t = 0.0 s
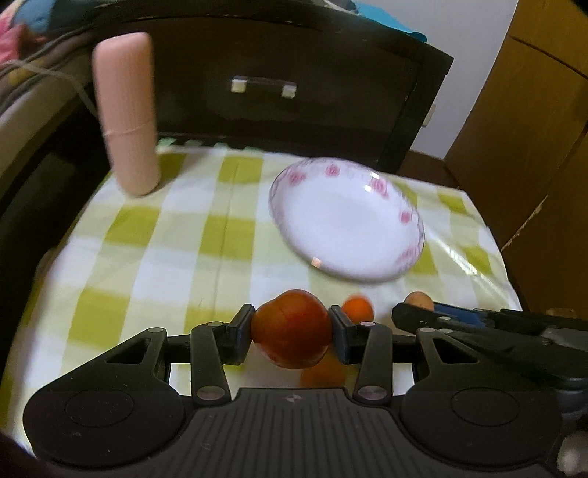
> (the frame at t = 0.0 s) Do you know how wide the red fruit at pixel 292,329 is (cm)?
4 cm
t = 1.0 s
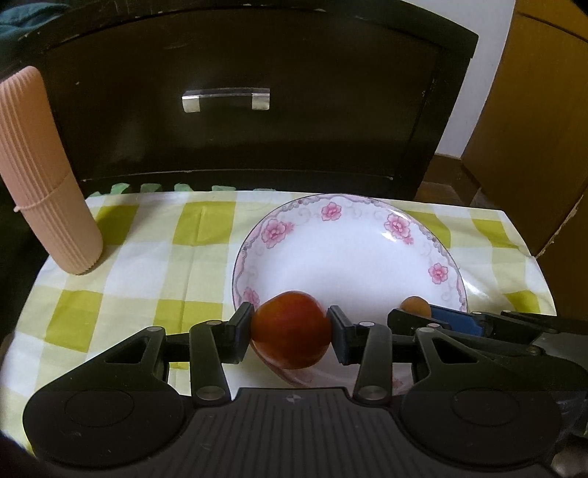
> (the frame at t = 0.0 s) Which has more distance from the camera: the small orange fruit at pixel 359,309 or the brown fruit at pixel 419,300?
the small orange fruit
